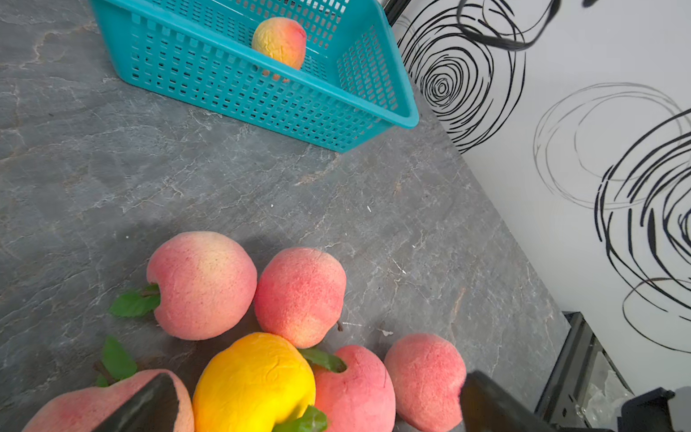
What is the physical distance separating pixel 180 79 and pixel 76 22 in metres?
0.127

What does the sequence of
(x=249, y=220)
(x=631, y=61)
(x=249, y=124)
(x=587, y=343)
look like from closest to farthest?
(x=249, y=220), (x=249, y=124), (x=631, y=61), (x=587, y=343)

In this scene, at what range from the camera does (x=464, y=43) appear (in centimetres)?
67.2

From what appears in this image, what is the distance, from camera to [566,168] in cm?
59.9

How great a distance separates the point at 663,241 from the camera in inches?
21.17

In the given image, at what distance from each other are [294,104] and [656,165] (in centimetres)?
58.3

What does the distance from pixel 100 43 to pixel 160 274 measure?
26.0cm

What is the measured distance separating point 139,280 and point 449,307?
36.9 centimetres

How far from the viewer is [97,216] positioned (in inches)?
8.73

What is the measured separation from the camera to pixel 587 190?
1.923 ft

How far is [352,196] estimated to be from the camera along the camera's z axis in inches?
16.07

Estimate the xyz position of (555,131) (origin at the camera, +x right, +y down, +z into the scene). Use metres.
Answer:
(0.388, -0.148, 0.599)

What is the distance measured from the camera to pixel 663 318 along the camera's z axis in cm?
56.0

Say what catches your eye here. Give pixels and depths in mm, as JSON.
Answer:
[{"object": "yellow peach", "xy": [253, 403], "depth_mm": 174}]

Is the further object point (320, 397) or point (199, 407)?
point (320, 397)

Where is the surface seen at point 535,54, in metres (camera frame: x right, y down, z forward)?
(0.351, -0.282, 0.595)

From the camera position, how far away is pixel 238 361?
0.609 ft

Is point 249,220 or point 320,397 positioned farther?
point 249,220
